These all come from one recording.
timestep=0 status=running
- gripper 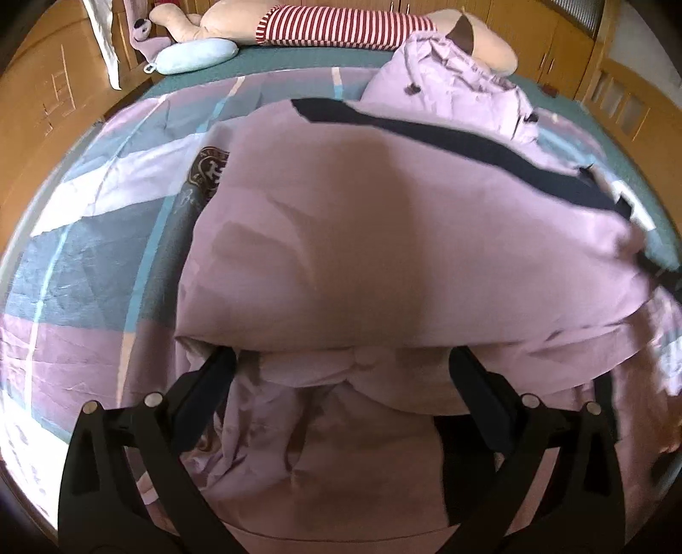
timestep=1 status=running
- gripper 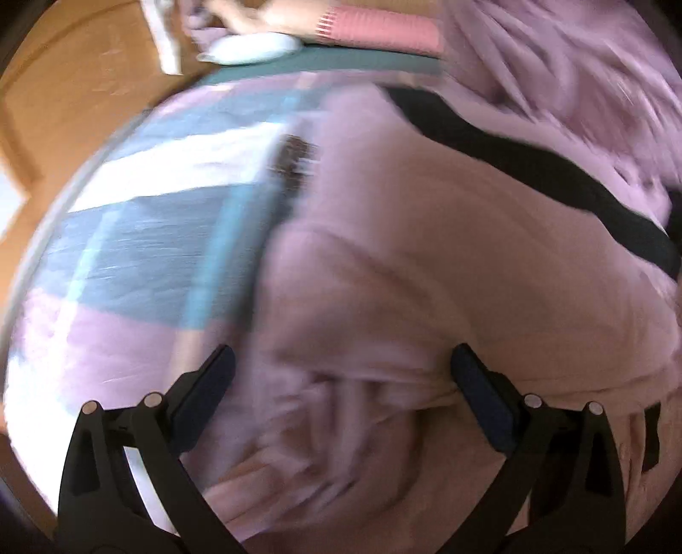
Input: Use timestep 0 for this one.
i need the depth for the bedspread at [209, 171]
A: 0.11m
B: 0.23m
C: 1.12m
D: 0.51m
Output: B
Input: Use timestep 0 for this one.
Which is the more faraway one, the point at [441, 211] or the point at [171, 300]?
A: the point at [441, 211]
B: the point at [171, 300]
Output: B
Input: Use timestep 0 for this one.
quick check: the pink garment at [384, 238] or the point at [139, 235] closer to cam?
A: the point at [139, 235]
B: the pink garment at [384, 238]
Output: B
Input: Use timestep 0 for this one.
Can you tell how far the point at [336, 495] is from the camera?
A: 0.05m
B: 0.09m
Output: B
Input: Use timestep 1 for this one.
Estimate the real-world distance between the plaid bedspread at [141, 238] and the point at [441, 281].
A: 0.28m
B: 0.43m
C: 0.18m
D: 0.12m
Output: A
